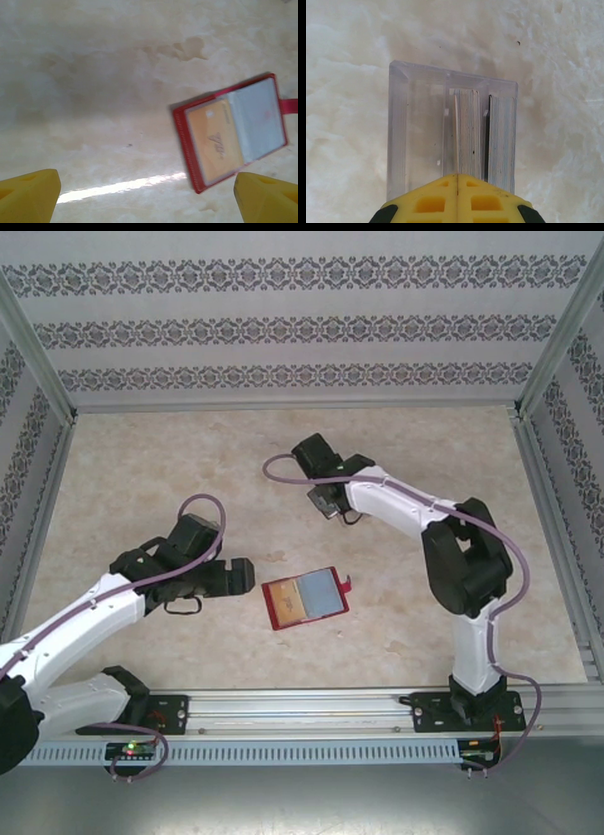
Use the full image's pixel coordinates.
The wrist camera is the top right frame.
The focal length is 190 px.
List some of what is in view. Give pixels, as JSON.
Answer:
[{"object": "clear tray", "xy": [401, 139]}]

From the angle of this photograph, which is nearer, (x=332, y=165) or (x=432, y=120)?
(x=332, y=165)

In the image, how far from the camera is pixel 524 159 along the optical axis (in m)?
0.22

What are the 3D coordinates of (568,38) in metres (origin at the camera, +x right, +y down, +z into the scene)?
(0.151, -0.097, 0.249)

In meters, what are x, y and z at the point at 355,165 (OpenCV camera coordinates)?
(-0.076, 0.041, 0.145)

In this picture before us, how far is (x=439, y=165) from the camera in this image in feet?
0.57

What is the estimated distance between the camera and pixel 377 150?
0.15 metres

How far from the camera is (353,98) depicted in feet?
0.47

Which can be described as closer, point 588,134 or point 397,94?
point 397,94

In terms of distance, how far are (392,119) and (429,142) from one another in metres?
0.04

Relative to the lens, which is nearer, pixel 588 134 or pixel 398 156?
pixel 398 156

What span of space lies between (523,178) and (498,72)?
0.408ft

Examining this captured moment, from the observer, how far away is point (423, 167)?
0.17m

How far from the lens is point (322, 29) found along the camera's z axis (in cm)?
13.5

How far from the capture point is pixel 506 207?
0.204 ft

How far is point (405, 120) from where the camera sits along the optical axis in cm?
16.0

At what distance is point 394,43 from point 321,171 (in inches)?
4.37

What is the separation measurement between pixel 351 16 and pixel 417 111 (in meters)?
0.09
